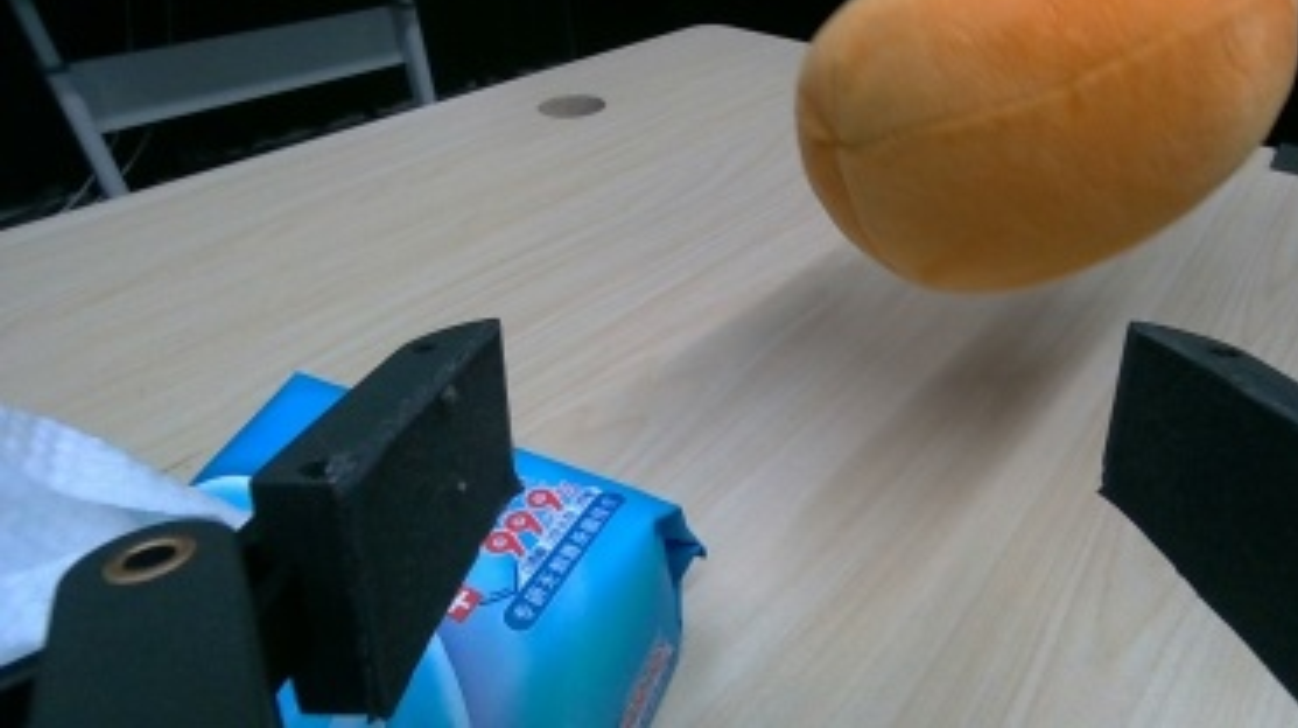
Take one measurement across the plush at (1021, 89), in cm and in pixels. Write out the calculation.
Actual size ≈ 12.7 cm
Opposite edges: (799, 89), (1289, 89)
Size in pixels = 1289 − 799 = 490 px
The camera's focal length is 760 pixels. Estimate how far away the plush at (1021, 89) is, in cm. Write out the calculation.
Depth = focal length × actual size ÷ size in pixels = 760 × 12.7 ÷ 490 = 19.7 cm
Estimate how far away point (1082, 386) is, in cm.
30.2
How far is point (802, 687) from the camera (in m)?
0.20
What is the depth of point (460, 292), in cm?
35.5
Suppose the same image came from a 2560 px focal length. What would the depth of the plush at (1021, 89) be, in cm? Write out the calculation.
Depth = focal length × actual size ÷ size in pixels = 2560 × 12.7 ÷ 490 = 66.4 cm
